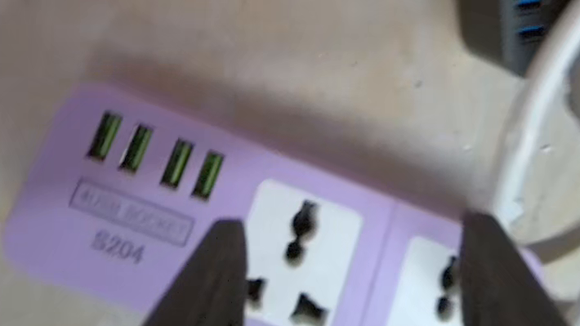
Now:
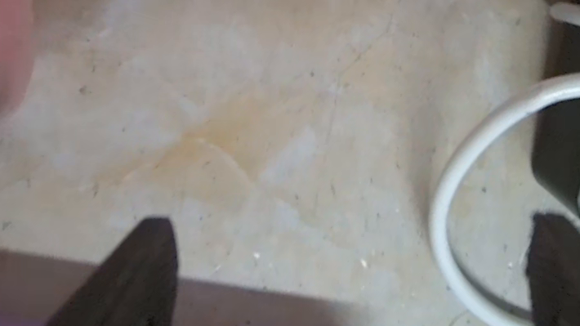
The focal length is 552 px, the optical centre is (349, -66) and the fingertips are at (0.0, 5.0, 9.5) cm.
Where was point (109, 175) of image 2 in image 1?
[3, 215]
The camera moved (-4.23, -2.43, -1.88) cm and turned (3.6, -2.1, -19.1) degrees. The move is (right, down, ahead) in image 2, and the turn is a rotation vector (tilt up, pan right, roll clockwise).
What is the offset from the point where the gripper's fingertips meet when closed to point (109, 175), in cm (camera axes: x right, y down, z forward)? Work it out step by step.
Same point in image 1: (3, 215)
Lens distortion: small
Corrected for the turn = (3, 215) rotated by (-3.6, 2.1, 19.1) degrees = (-57, 124)
Shift in x = -57 - 109 = -166 px
Pixels from centre = -57 - 349 = -406 px
Depth = (focal length · move right - pixels from centre · move ahead) / shift = (552 · (-4.23) - (-406) · (-1.88)) / (-166) = (-2334.96 - 763.28) / (-166) = -3098.24 / (-166) = 18.7 cm
Right of the camera ≈ -8.1 cm
Down from the camera ≈ 7.6 cm
Offset = (right, down, depth) - fingertips = (-8.1, 7.6, 18.7) - (0.0, 5.0, 9.5) = (-8.1, 2.6, 9.2) cm
If I closed now, would that point be between the fingertips? no
